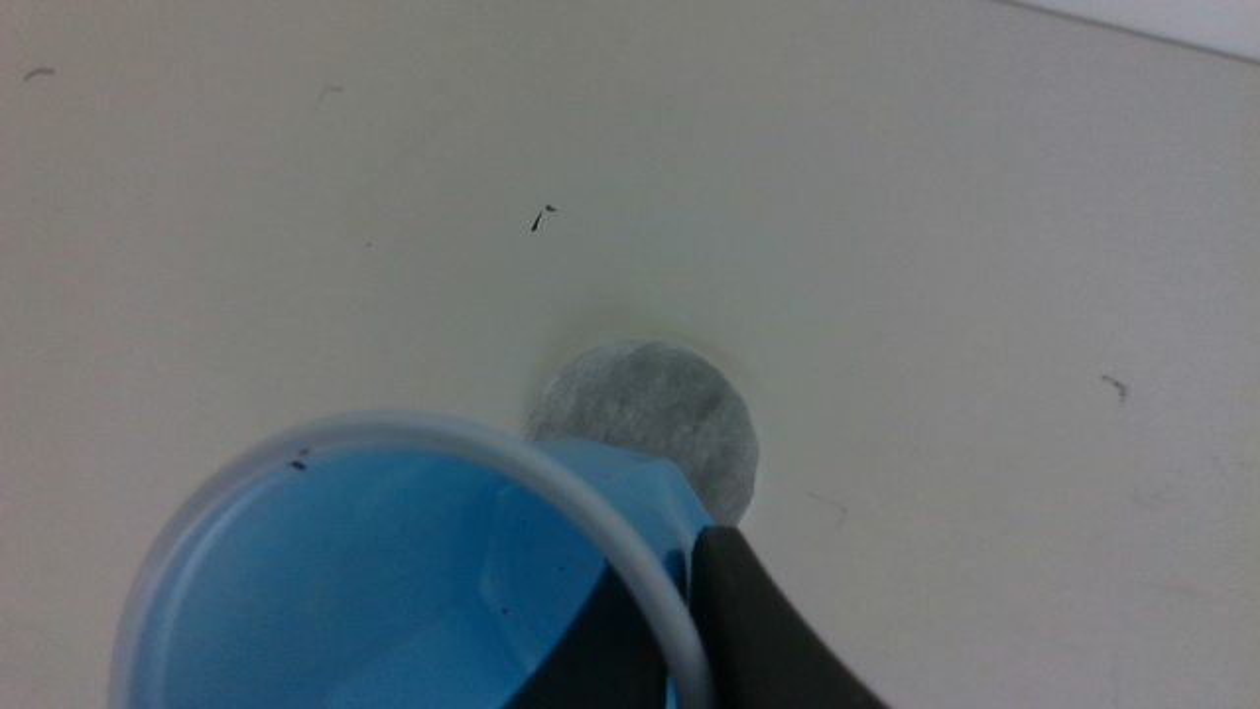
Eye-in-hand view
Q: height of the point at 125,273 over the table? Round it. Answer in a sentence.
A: Its height is 0 inches.
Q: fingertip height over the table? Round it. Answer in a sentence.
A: The tips are 8 inches up.
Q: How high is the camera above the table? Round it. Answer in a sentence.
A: The camera is at 13 inches.
